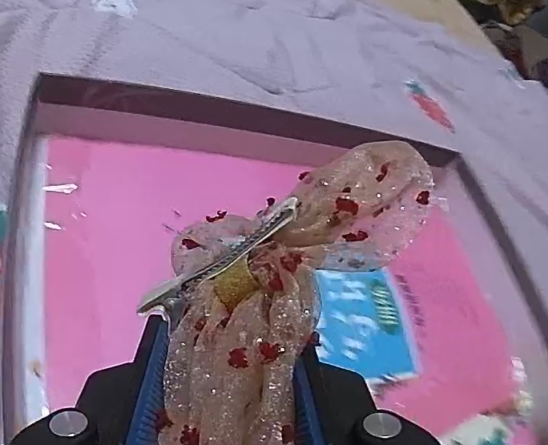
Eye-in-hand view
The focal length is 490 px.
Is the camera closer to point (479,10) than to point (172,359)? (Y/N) N
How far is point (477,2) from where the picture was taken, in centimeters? 158.3 centimetres
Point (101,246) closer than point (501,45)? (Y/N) Y
